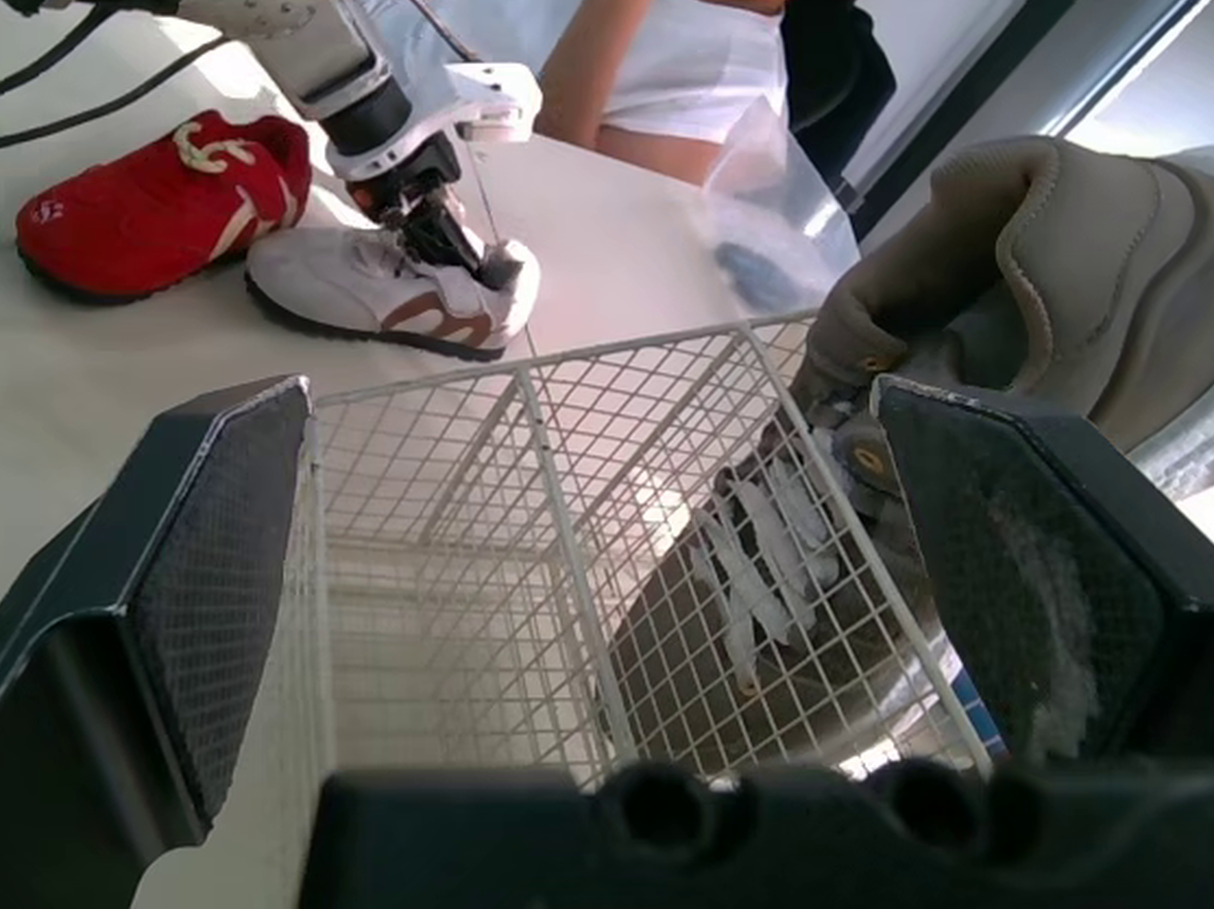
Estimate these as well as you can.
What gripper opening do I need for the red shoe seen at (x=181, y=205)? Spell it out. Sixty-seven millimetres
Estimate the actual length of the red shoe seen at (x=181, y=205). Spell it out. One hundred fifty-six millimetres
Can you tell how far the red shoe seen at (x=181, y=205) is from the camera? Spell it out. Four hundred nine millimetres
